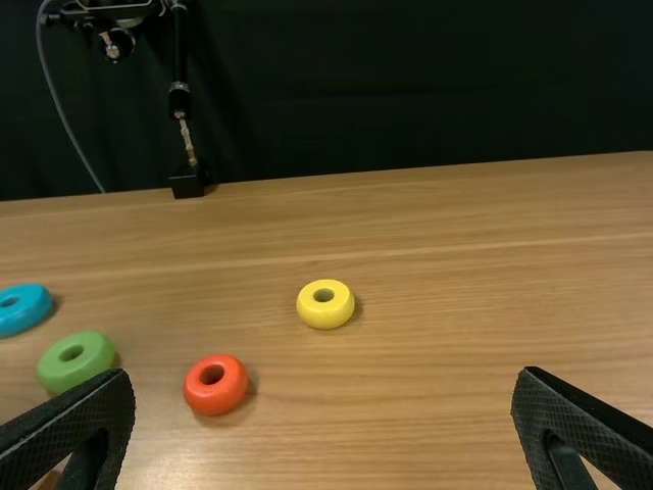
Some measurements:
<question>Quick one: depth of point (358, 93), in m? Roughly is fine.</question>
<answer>0.65 metres</answer>
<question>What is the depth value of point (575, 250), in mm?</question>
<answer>385 millimetres</answer>
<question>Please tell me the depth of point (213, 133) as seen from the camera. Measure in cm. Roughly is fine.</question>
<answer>70 centimetres</answer>
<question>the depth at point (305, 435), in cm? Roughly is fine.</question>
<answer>25 centimetres</answer>
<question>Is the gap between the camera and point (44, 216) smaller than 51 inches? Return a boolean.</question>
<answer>true</answer>
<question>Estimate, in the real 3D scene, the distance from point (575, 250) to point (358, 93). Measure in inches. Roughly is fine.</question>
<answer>16 inches</answer>
